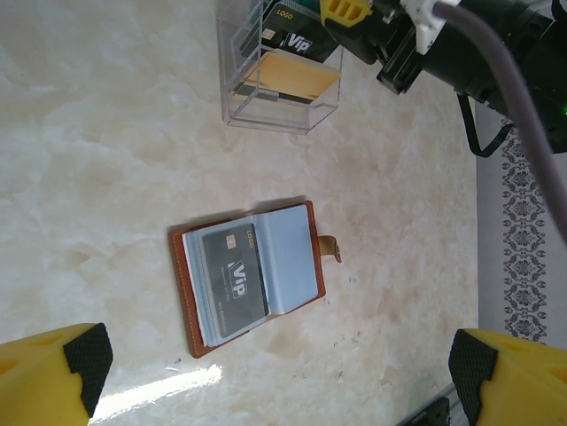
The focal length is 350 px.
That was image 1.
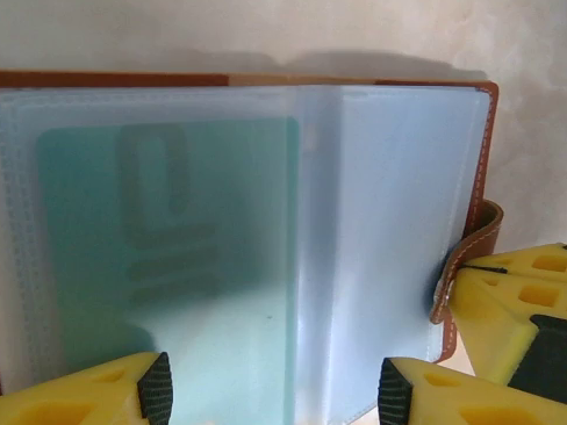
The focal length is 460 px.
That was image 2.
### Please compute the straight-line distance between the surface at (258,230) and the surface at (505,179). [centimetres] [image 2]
12.1

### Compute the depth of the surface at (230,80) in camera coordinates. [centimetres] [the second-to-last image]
29.9

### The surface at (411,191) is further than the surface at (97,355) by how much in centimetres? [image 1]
44.2

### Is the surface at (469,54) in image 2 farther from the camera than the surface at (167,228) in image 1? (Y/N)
N

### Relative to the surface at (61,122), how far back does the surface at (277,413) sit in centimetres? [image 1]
11.8

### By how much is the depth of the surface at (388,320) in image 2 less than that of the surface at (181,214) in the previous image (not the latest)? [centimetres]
13.9

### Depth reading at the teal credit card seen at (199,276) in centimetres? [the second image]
9.5

